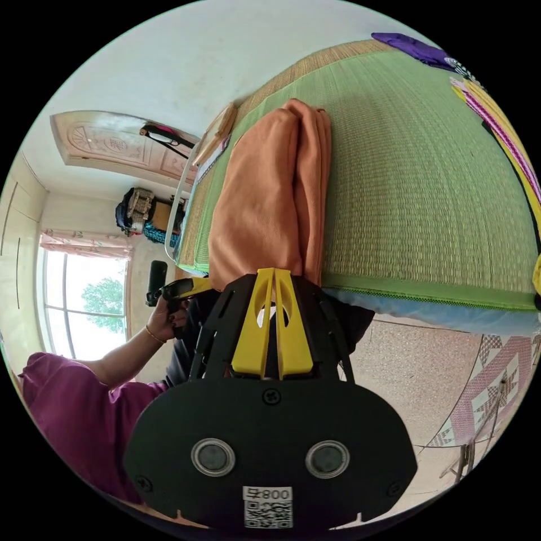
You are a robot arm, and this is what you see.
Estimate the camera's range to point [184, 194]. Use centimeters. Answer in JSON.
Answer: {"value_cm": 175.1}
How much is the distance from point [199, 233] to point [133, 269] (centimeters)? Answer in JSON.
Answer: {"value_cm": 252.7}
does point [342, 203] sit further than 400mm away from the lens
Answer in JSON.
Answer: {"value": false}
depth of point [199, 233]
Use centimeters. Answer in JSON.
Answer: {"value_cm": 58.6}
